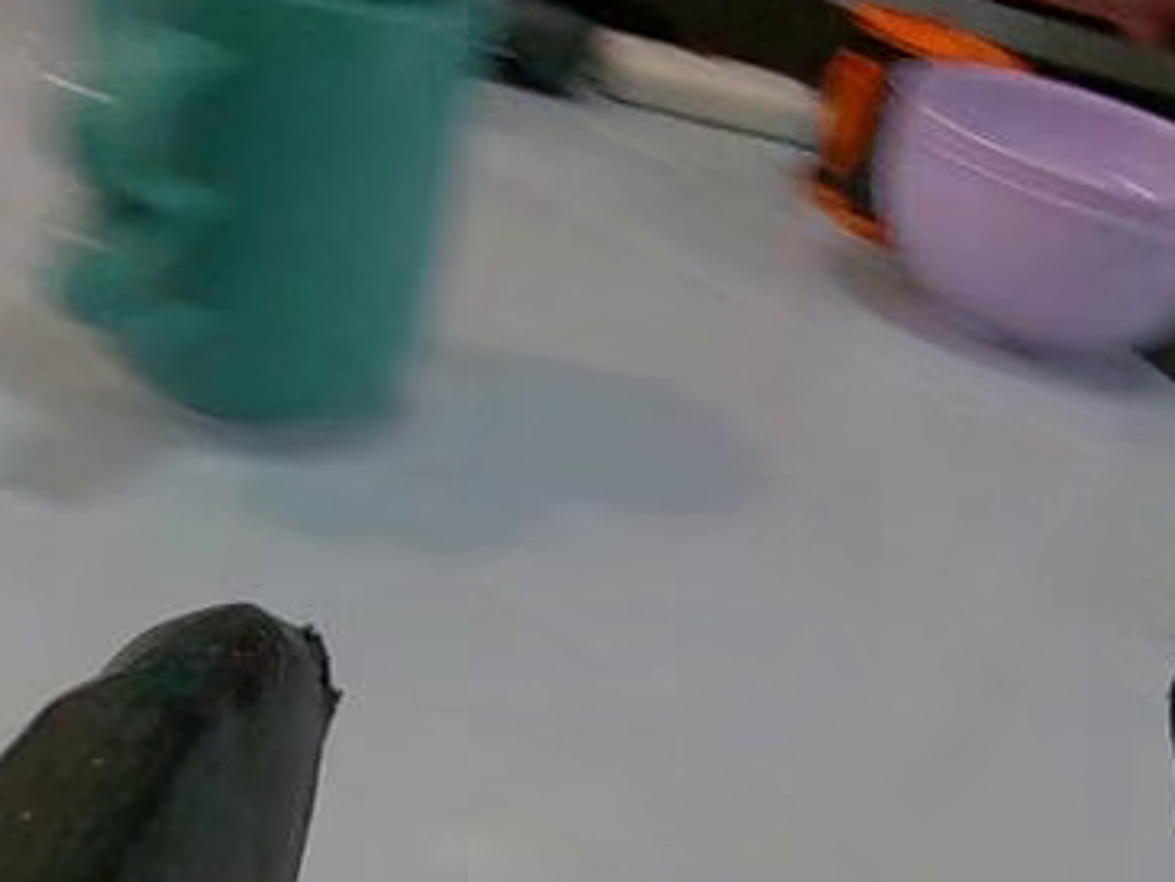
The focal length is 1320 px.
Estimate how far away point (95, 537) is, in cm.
25.0
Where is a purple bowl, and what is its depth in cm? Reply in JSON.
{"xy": [1066, 260], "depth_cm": 46.5}
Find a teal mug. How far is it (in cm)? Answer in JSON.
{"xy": [263, 98], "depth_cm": 24.9}
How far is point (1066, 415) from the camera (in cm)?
45.2
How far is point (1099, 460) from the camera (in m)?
0.422
